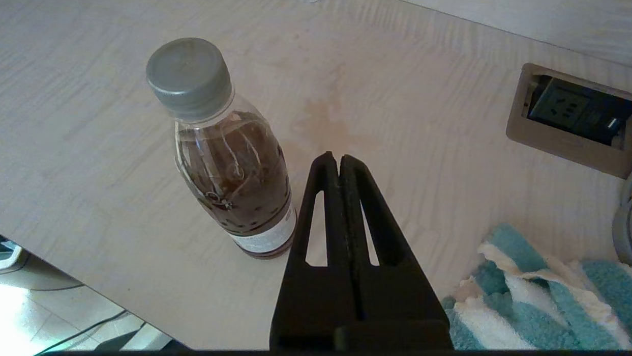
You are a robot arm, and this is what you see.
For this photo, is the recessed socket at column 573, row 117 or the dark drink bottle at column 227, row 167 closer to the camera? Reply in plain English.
The dark drink bottle sits closer.
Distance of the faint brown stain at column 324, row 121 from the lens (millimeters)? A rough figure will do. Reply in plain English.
Somewhere near 388 millimetres.
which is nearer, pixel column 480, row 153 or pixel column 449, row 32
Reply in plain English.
Pixel column 480, row 153, by the look of it.
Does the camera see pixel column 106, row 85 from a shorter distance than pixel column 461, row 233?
Nope
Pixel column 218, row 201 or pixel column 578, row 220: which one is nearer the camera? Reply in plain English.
Pretty sure it's pixel column 218, row 201.
